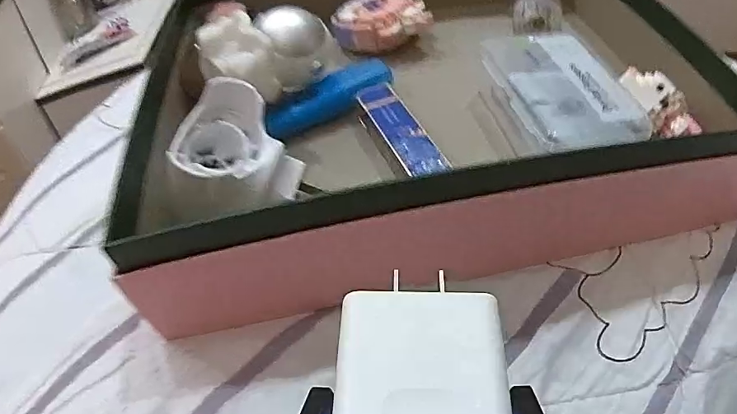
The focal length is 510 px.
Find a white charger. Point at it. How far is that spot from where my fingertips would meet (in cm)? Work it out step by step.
Where the fingertips would meet: pixel (413, 402), depth: about 13.1 cm
White charger: pixel (420, 410), depth: about 10.4 cm
Forward = object depth - fingertip depth = 10.4 - 13.1 = -2.7 cm
Right of the fingertips: about 0.2 cm
Down from the fingertips: about -0.5 cm
Total distance = sqrt(forward^2 + right^2 + down^2) = sqrt((-2.7)^2 + 0.2^2 + (-0.5)^2) = 2.8 cm
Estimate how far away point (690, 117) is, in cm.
23.4
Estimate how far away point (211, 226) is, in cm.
15.4
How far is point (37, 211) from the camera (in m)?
0.240
